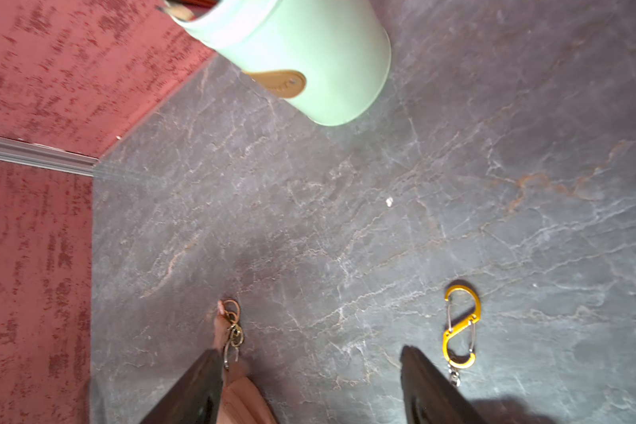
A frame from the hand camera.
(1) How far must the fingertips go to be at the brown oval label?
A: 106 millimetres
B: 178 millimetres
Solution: B: 178 millimetres
